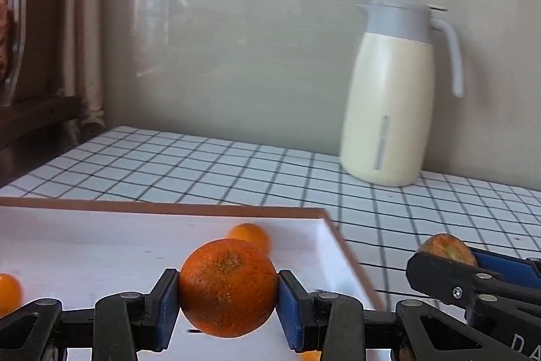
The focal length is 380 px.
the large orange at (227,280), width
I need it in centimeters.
around 3.5 centimeters
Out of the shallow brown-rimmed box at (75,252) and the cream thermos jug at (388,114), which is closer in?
the shallow brown-rimmed box
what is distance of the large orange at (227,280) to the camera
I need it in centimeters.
around 12.5 centimeters
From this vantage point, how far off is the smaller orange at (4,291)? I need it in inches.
around 9.6 inches
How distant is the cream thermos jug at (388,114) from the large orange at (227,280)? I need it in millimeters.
around 453 millimeters
